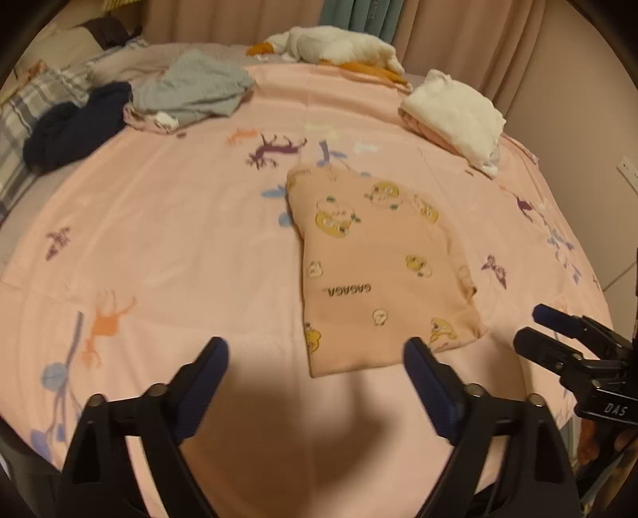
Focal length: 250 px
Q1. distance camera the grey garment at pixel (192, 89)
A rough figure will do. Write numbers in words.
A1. thirty-seven centimetres

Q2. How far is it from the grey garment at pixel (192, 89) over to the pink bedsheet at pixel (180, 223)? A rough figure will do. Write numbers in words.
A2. thirty-nine centimetres

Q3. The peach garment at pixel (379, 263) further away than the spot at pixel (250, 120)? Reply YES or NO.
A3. NO

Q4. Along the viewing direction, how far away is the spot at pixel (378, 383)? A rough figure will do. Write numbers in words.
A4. seventeen centimetres

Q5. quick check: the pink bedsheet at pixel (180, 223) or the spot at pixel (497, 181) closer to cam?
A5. the pink bedsheet at pixel (180, 223)

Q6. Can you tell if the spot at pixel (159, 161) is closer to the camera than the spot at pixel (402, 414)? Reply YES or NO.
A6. NO

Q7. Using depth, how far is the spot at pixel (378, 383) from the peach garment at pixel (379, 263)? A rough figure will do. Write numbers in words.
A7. ten centimetres

